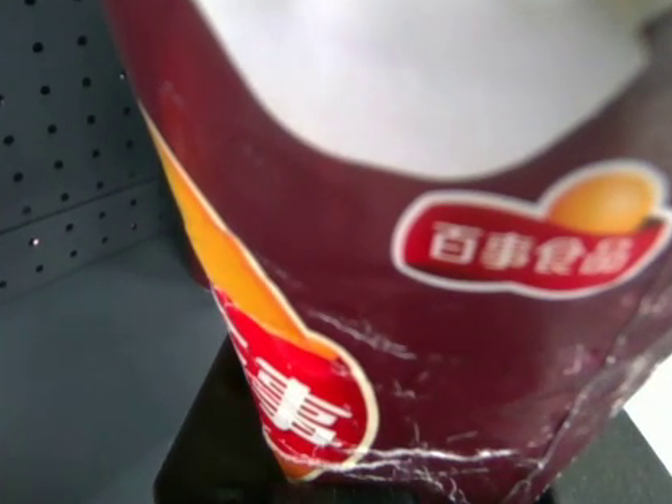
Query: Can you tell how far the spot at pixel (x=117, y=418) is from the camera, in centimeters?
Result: Roughly 30.2 cm from the viewpoint.
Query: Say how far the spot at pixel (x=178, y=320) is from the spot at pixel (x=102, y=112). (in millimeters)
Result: It comes to 142 mm.
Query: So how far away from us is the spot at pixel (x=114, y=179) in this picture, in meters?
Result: Estimated at 0.362 m.
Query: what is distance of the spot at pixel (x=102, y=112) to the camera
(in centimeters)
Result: Roughly 33.0 cm from the viewpoint.
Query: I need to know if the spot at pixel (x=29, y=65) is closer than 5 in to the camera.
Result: no
